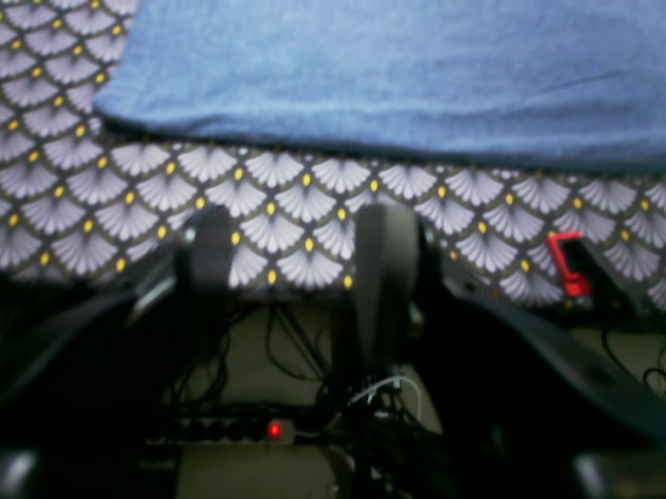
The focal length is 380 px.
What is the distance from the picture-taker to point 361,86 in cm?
24.5

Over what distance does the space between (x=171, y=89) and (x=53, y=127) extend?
2.85 inches

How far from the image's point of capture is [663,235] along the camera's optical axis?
23.0cm

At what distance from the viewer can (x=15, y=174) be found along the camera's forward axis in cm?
19.4

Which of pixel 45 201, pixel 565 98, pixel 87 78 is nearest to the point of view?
pixel 45 201

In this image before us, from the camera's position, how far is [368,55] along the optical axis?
0.833 ft

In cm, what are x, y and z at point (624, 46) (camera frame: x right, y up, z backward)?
(19.6, 13.7, -27.3)

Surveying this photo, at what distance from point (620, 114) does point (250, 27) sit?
0.791 ft

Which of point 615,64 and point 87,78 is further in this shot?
point 615,64

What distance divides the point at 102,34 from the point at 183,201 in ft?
0.451

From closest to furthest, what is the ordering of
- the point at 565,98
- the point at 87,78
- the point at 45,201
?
the point at 45,201
the point at 87,78
the point at 565,98

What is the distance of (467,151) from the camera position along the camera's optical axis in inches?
9.20

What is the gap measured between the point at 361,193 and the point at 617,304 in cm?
14.1

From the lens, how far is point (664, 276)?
0.221 m

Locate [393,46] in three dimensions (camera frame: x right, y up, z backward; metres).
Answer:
(0.039, 0.136, -0.259)

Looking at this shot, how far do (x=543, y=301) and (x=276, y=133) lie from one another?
6.78 inches

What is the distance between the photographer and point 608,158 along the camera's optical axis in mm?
238

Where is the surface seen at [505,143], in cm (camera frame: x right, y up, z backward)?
(10.3, 6.4, -23.9)

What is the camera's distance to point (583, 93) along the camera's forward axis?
10.02 inches

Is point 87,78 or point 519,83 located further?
point 519,83

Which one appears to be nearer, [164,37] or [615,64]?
[164,37]

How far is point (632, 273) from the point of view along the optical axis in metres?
0.220

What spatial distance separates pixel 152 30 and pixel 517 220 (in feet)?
0.846
